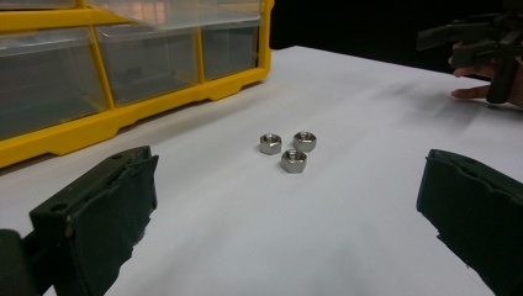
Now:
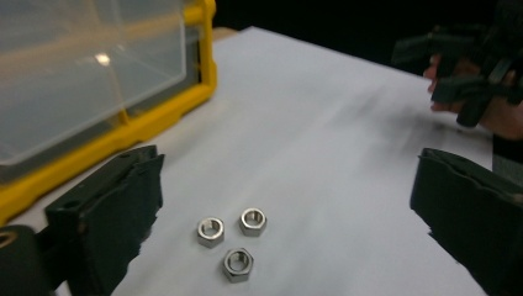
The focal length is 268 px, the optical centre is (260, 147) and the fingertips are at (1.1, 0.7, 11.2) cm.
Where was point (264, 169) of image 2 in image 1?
[312, 118]
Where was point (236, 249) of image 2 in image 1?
[292, 149]
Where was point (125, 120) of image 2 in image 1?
[201, 79]
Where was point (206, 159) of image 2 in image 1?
[263, 111]
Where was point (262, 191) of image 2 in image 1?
[311, 128]
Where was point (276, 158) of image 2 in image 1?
[322, 113]
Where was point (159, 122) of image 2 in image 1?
[225, 88]
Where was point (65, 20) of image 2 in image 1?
out of view
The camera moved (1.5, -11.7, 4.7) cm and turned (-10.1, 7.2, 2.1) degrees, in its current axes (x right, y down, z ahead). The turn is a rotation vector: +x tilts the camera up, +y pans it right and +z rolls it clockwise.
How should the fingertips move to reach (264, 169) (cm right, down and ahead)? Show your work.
Match in image 1: (312, 118)
Lens distortion: small
Without the rotation = (312, 118) rotated by (10.1, -7.2, -2.1) degrees = (277, 68)
Shift in y = 68 - 169 = -101 px
Pixels from centre = 68 - 147 = -79 px
Depth = (focal length * move down - pixels from centre * move ahead) / shift = (268 * (-11.7) - (-79) * 4.7) / (-101) = (-3135.6 - (-371.3)) / (-101) = -2764.3 / (-101) = 27.4 cm
Right of the camera = (x - centre x) * depth / focal length = (264 - 260) * 27.4 / 268 = 0.4 cm
Down from the camera = (y - centre y) * depth / focal length = (169 - 147) * 27.4 / 268 = 2.2 cm
From the fingertips = (right, down, depth) - fingertips = (0.4, 2.2, 27.4) - (1.1, 0.7, 11.2) = (-0.7, 1.5, 16.2) cm
Between the fingers? no
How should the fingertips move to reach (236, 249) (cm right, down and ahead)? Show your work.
Match in image 1: (292, 149)
Lens distortion: small
Without the rotation = (292, 149) rotated by (10.1, -7.2, -2.1) degrees = (257, 101)
Shift in y = 101 - 249 = -148 px
Pixels from centre = 101 - 147 = -46 px
Depth = (focal length * move down - pixels from centre * move ahead) / shift = (268 * (-11.7) - (-46) * 4.7) / (-148) = (-3135.6 - (-216.2)) / (-148) = -2919.4 / (-148) = 19.7 cm
Right of the camera = (x - centre x) * depth / focal length = (236 - 260) * 19.7 / 268 = -1.8 cm
Down from the camera = (y - centre y) * depth / focal length = (249 - 147) * 19.7 / 268 = 7.5 cm
From the fingertips = (right, down, depth) - fingertips = (-1.8, 7.5, 19.7) - (1.1, 0.7, 11.2) = (-2.9, 6.8, 8.5) cm
Between the fingers? no
